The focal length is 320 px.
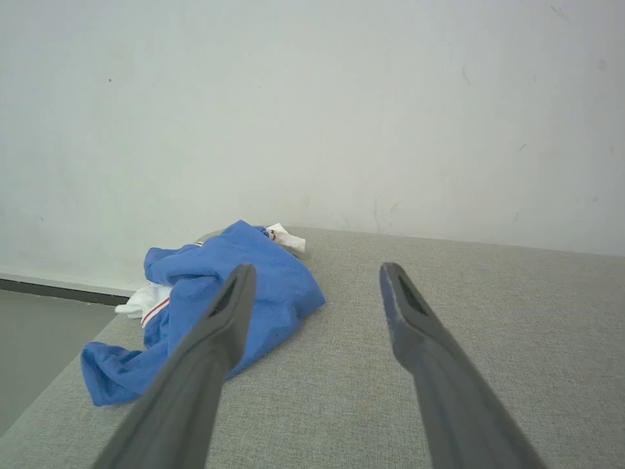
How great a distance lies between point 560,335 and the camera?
0.925 feet

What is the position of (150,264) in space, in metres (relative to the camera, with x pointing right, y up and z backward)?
(-0.189, -0.036, -0.385)

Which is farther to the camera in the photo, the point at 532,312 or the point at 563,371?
the point at 532,312

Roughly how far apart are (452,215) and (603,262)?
24.5cm

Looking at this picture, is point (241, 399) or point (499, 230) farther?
point (499, 230)

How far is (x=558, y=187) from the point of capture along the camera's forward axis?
1.759ft

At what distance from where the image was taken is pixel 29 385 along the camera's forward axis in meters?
0.712

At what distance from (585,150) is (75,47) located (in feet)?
3.036

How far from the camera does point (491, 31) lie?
0.453m

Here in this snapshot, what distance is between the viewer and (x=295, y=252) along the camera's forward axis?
0.431m

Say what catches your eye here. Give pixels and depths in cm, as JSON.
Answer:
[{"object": "blue garment", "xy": [197, 299], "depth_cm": 29.0}]

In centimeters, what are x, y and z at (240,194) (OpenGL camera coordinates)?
(-15.1, 8.2, -68.0)

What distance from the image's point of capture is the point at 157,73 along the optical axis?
1.936 ft

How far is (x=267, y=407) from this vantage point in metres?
0.242

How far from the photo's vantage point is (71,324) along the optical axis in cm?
87.7

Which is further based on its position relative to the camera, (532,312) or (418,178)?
(418,178)

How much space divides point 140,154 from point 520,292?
2.347ft

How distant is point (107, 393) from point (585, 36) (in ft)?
2.337
